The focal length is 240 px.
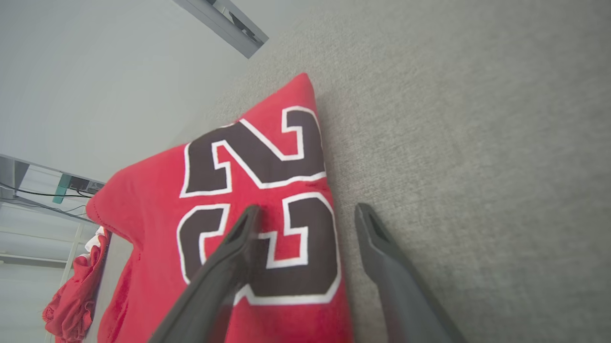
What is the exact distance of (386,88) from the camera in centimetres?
10.5

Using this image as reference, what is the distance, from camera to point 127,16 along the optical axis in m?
0.47

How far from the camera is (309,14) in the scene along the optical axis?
187 mm

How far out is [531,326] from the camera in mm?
53

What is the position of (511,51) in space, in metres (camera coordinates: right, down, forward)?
(0.068, -0.046, 0.075)

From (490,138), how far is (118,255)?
0.45m

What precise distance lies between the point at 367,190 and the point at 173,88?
70.5cm

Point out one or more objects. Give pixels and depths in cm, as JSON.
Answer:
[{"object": "black number", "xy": [275, 165], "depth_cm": 10.4}]

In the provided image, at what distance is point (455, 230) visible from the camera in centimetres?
7.0

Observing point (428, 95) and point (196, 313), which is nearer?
point (196, 313)

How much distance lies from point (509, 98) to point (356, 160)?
0.178 ft

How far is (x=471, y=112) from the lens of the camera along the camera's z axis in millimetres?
77

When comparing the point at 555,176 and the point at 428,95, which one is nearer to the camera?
the point at 555,176

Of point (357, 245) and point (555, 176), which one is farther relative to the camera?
point (357, 245)

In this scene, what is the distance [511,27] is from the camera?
7.7 centimetres

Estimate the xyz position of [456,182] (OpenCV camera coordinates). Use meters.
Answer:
(0.047, -0.002, 0.074)

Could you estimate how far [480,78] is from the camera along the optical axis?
0.08 metres

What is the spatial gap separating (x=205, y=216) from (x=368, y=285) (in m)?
0.08
